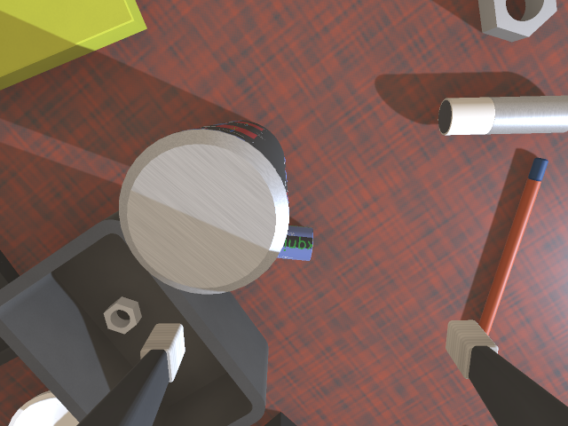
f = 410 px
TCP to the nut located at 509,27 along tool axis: 10.6 cm
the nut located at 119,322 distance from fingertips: 17.2 cm
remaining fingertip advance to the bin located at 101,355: 9.7 cm
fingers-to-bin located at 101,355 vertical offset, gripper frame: 7.5 cm down
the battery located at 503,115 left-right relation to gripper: right
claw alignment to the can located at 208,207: 3.4 cm left and 5.3 cm up
